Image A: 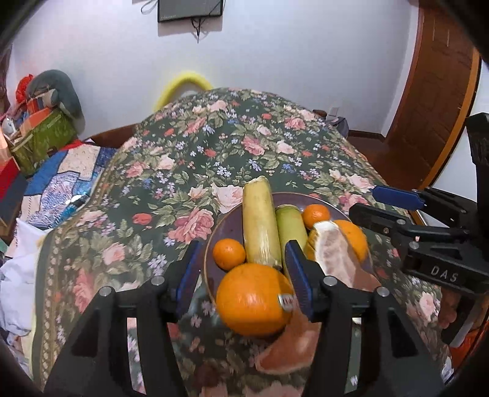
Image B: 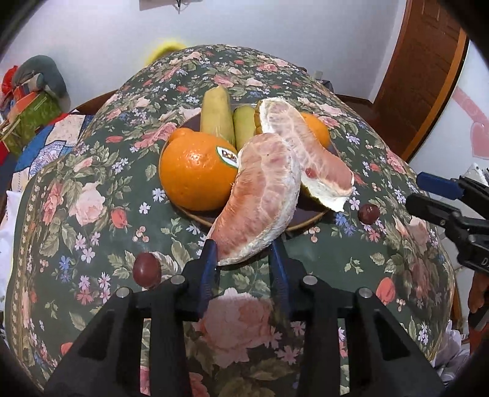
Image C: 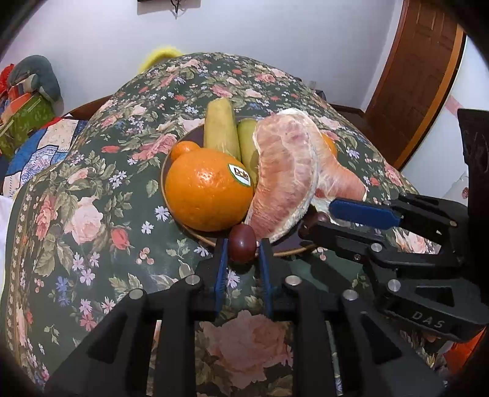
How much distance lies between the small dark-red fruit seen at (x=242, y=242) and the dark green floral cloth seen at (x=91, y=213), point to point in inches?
5.7 inches

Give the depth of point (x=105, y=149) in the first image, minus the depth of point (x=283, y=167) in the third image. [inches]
19.8 inches

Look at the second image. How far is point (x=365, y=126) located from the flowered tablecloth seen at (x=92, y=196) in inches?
17.3 inches

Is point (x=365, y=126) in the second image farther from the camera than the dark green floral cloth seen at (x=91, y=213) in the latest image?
yep

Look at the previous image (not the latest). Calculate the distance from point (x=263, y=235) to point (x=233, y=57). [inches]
20.0 inches

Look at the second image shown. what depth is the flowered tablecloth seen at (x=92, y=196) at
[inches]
5.7 inches

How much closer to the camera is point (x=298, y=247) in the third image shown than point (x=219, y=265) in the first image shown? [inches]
1.9 inches

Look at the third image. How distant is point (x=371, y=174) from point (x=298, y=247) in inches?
8.1 inches

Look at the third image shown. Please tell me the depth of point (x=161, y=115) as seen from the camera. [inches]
11.0 inches

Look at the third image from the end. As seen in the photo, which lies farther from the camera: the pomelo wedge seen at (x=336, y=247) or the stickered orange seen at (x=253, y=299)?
the pomelo wedge

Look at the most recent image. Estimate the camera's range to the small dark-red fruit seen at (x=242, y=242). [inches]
4.5 inches

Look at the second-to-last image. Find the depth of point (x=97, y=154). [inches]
7.0 inches

